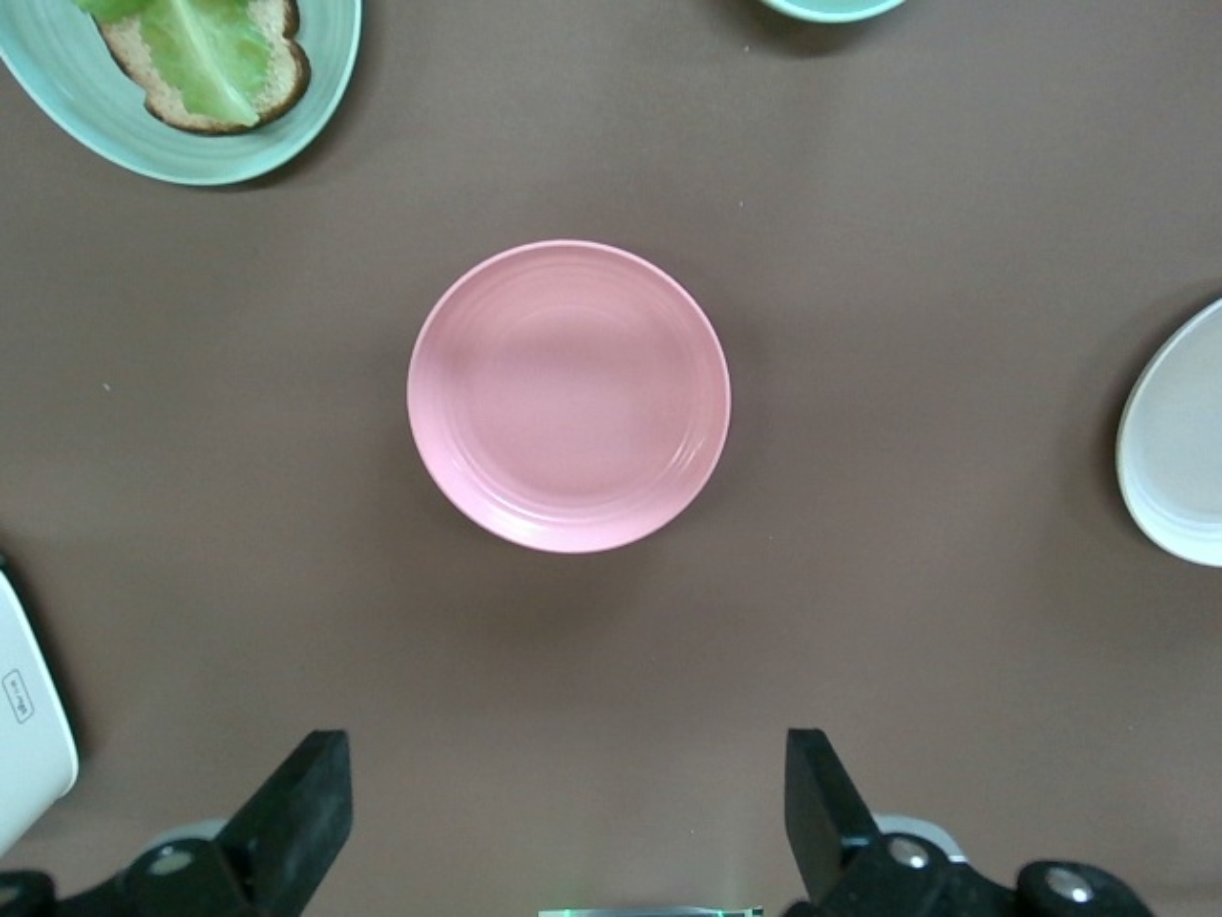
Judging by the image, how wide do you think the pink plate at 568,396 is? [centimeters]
19.9
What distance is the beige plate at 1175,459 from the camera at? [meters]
0.482
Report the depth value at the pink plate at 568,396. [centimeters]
47.5
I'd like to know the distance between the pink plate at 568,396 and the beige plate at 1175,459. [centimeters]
40.0
